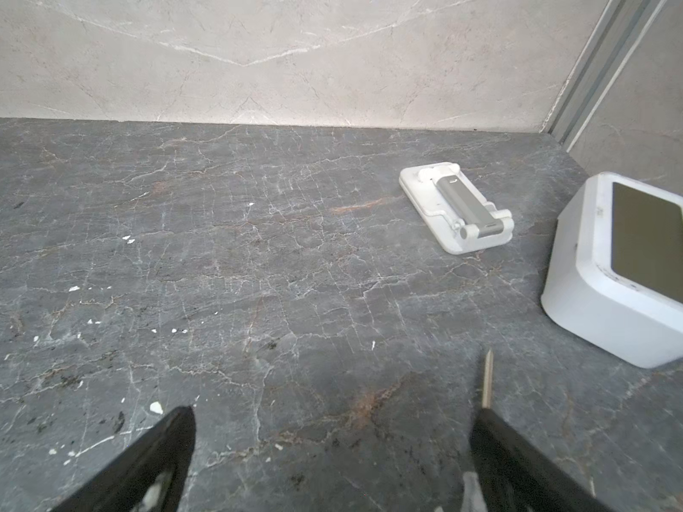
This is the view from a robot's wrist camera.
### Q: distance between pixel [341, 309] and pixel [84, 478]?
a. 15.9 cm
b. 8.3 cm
a.

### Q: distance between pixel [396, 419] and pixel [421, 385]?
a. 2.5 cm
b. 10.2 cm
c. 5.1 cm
a.

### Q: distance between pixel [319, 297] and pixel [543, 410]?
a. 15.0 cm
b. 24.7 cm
a.

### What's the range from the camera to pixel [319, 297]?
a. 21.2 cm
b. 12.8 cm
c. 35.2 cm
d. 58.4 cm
a.

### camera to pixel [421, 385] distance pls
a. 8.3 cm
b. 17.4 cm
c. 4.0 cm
b.

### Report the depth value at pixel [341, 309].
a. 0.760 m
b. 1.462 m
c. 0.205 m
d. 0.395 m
c.

